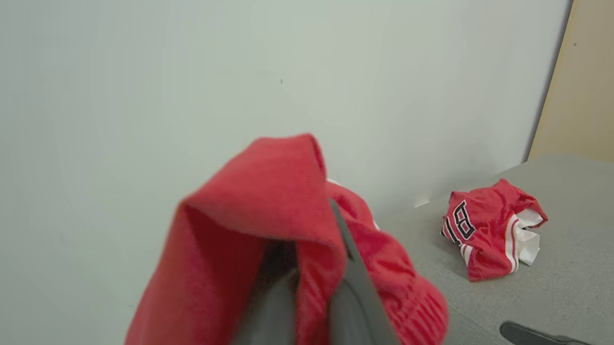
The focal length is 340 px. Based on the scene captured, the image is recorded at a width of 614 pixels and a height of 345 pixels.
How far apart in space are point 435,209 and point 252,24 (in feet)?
1.67

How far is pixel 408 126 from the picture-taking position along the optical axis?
999mm

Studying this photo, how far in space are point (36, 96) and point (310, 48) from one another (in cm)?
47.8

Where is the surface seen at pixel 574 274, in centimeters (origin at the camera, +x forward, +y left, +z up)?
(51.6, -41.2, -15.7)

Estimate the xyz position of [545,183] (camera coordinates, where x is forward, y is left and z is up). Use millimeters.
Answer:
(822, -577, -27)

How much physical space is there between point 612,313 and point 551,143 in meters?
1.31

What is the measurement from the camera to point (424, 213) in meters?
0.71

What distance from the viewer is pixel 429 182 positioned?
1176 millimetres

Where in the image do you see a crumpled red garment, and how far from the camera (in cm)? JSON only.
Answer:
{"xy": [487, 232], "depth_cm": 53.9}

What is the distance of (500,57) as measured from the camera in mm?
1211

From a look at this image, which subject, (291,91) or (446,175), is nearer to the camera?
(291,91)

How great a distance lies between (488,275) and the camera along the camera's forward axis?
51.2cm

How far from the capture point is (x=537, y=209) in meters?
0.55

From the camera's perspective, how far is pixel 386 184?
1019 millimetres

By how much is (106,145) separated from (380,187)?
0.72 m

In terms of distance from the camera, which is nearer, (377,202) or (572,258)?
(572,258)

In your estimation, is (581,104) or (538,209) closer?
(538,209)

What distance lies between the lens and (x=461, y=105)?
45.11 inches
